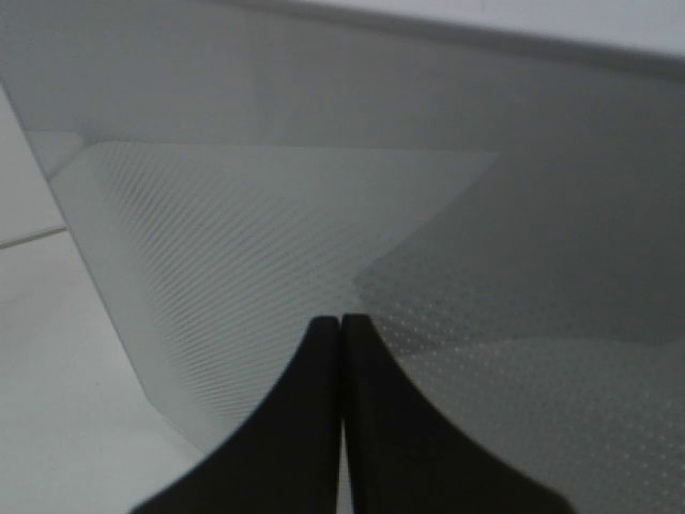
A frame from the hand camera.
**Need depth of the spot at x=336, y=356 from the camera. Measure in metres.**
Roughly 0.099 metres.

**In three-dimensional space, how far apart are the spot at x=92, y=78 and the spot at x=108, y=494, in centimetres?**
That's roughly 23.8 centimetres.

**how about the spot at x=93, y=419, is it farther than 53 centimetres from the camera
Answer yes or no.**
No.

